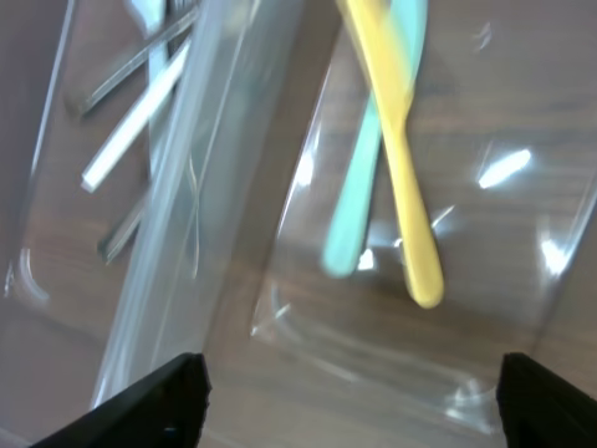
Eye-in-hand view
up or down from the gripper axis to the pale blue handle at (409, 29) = up
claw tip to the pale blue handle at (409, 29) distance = 0.20 metres
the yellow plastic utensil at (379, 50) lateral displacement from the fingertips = 0.02 metres right
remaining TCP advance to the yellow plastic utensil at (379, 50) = 0.18 metres
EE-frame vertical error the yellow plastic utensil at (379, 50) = 0.07 metres up
